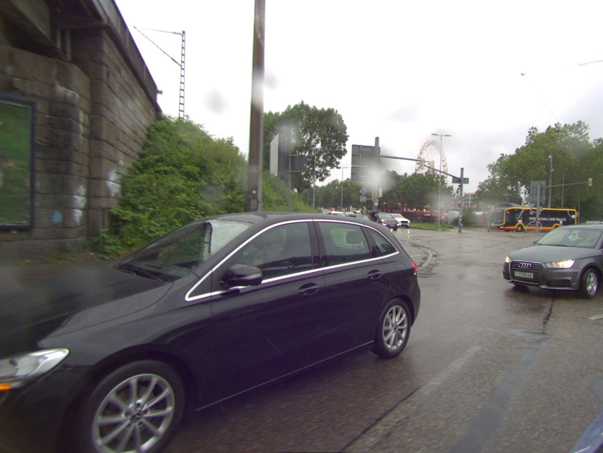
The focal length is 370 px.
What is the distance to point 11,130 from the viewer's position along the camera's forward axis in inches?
329

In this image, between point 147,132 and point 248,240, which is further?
point 147,132

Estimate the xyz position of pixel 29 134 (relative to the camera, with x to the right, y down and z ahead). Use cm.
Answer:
(-608, -197, 860)

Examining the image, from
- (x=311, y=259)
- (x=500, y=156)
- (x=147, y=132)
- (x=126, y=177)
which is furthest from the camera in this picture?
(x=500, y=156)

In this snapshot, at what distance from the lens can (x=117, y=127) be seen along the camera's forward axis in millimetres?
11844

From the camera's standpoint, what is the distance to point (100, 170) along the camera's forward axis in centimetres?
1049

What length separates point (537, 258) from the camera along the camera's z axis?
24.5 feet

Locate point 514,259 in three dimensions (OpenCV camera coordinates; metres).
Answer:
(4.64, 0.70, 7.99)

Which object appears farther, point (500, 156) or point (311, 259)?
point (500, 156)

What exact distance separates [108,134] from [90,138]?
0.53 meters

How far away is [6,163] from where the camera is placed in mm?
8345

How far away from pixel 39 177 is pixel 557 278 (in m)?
11.3

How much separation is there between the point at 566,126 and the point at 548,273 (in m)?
67.9

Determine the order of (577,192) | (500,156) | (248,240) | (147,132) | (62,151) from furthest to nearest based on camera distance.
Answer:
(577,192) → (500,156) → (147,132) → (62,151) → (248,240)

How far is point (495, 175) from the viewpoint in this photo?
189ft

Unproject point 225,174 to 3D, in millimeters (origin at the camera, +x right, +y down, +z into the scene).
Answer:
(-3095, -2034, 15519)

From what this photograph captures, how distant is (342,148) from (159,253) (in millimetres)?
40804

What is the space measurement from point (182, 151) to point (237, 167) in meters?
2.41

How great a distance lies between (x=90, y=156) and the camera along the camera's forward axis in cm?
1043

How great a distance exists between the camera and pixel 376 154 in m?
24.5

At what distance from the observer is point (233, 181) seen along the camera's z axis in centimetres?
1538

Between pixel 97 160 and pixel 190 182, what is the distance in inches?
170
